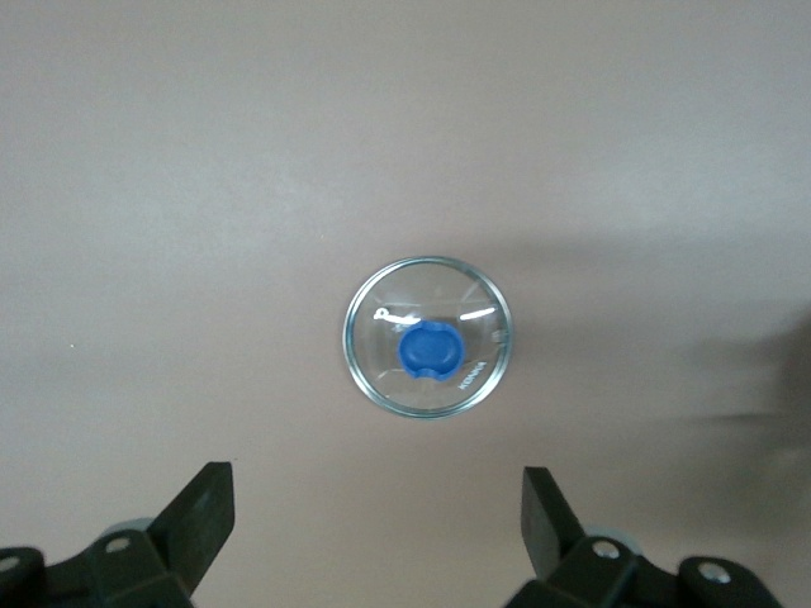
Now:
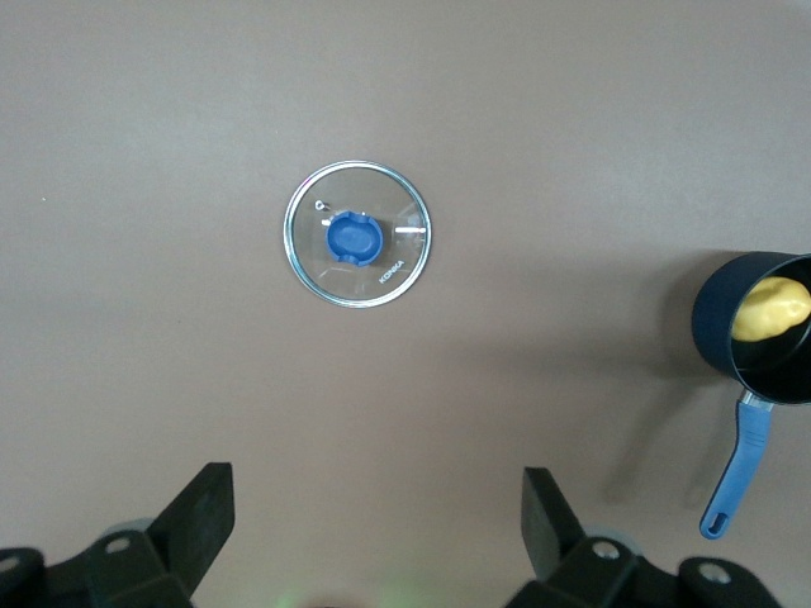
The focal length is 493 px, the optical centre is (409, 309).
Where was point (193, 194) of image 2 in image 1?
[239, 314]
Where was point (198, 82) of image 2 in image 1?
[235, 192]
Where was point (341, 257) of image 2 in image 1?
[418, 373]
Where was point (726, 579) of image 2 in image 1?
on the gripper
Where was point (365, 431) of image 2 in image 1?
[456, 555]
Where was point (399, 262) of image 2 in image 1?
[480, 364]
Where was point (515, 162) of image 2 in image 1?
[600, 238]
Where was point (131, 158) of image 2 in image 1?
[167, 283]
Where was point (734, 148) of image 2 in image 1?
out of view
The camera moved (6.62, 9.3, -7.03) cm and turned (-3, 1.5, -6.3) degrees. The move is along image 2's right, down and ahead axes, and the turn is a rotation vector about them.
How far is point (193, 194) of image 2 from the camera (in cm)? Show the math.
In image 1: (239, 314)
Lens distortion: small
Without the rotation = (239, 314) rotated by (3, -1.5, 6.3) degrees = (226, 269)
Disparity in y = 269 - 194 = 75 px
Pixels from centre = 269 - 309 = -40 px
Depth = (focal length * move down - pixels from centre * move ahead) / disparity = (493 * 9.3 - (-40) * (-7.03)) / 75 = (4584.9 - 281.2) / 75 = 4303.7 / 75 = 57.4 cm
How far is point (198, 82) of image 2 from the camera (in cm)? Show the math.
In image 1: (235, 192)
Lens distortion: small
Without the rotation = (235, 192) rotated by (3, -1.5, 6.3) degrees = (233, 143)
Disparity in y = 143 - 82 = 61 px
Pixels from centre = 143 - 309 = -166 px
Depth = (focal length * move down - pixels from centre * move ahead) / disparity = (493 * 9.3 - (-166) * (-7.03)) / 61 = (4584.9 - 1166.98) / 61 = 3417.92 / 61 = 56.0 cm
